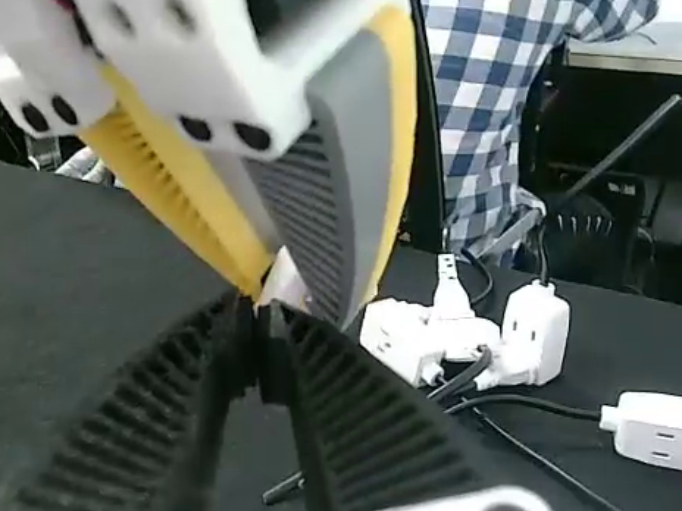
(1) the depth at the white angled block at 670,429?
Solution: 30.6 cm
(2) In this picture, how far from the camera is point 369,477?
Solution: 8.9 cm
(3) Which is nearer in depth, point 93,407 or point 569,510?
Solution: Point 93,407
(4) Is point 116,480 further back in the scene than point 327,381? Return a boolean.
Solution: False
